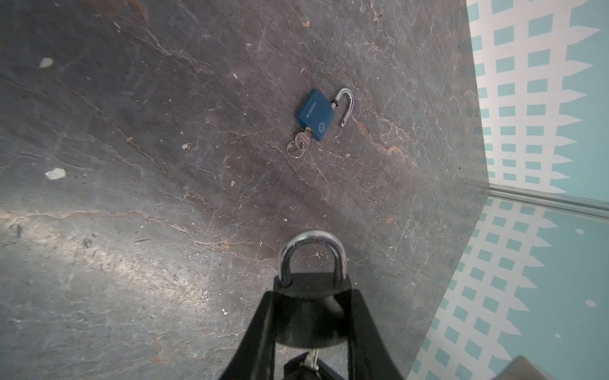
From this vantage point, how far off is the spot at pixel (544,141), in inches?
About 20.7 in.

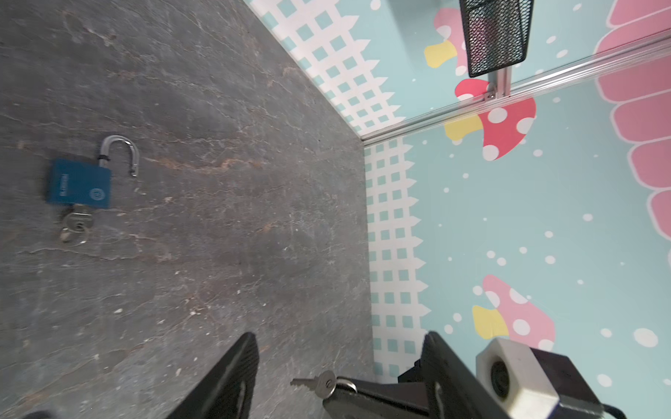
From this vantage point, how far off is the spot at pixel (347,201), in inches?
About 27.0 in.

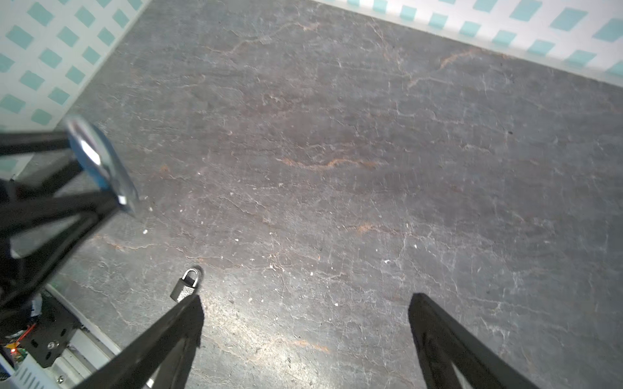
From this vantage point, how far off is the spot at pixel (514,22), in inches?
About 14.9 in.

